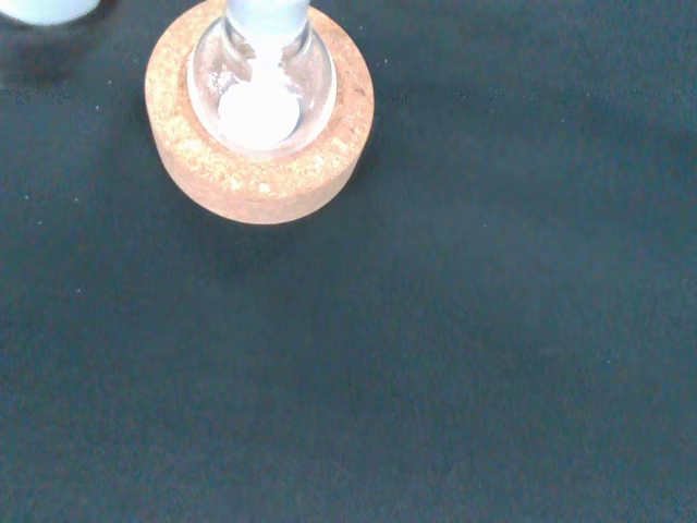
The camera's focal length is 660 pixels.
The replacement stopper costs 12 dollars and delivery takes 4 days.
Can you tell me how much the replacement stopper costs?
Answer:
The replacement stopper costs 12 dollars.
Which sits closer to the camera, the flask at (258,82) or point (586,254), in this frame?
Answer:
the flask at (258,82)
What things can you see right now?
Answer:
I can see a clear glass flask with something white in it, a cork ring, a dark surface and part of a white object at the edge.
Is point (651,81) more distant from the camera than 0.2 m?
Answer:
yes
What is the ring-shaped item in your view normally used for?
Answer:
Holding a round-bottomed vessel upright
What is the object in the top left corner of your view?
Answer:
It's a white object with a rounded edge, but too little of it is showing for me to tell what it is.
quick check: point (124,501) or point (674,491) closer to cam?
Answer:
point (124,501)
